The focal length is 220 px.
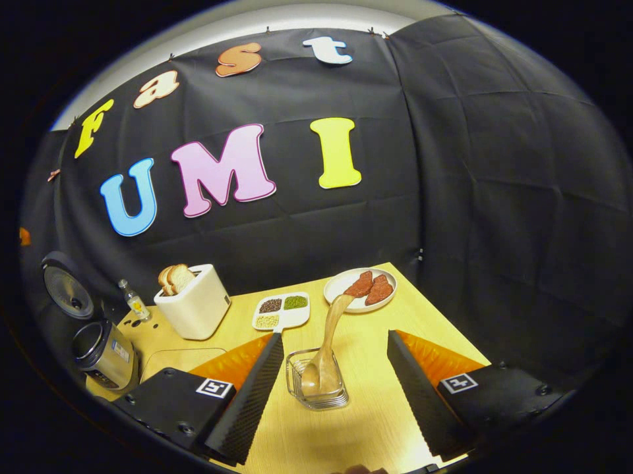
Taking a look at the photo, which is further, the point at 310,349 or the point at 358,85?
the point at 358,85

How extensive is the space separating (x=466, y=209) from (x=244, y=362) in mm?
836

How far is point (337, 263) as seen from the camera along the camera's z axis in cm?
81.2

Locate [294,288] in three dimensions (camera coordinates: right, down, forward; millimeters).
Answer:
(-72, 184, 658)

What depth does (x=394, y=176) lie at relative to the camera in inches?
30.41

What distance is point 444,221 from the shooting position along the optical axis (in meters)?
0.752

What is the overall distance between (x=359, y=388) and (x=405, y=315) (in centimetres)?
22.1

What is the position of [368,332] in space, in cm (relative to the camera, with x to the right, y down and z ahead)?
(10.7, 22.8, 39.4)

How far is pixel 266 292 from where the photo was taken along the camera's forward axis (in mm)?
660

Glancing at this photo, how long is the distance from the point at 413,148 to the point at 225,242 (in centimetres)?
85.5

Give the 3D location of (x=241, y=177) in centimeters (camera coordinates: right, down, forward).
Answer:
(-25.8, -22.9, 66.4)

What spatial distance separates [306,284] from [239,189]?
1.393 ft

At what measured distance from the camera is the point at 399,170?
0.771 metres

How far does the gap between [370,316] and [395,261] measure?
0.486 m

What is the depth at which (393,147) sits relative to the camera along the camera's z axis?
2.436 feet

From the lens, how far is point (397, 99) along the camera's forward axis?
68.9 centimetres

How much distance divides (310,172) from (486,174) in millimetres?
631

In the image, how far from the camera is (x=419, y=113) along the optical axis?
679 mm

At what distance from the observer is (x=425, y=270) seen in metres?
0.884

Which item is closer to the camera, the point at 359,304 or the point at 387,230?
the point at 359,304

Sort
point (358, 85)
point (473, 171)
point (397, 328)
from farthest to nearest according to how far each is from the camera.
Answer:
point (358, 85), point (473, 171), point (397, 328)

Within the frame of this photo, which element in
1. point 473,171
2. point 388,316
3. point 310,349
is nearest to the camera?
point 310,349
